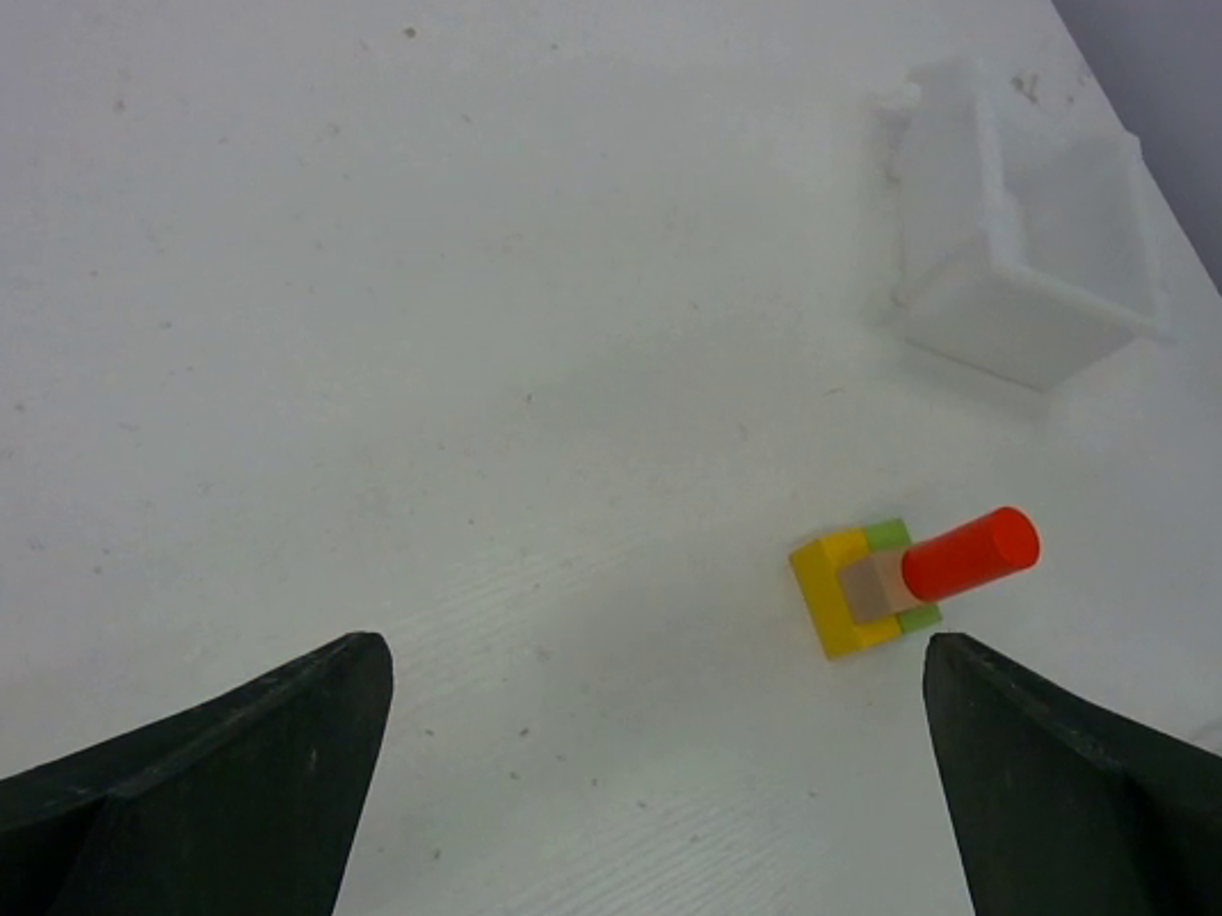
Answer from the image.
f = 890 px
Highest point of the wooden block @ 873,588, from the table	2 in
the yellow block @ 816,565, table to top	1 in
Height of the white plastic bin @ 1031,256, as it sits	3 in
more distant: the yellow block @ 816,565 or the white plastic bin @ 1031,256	The white plastic bin
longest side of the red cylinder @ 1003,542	2 in
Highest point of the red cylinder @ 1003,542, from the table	4 in
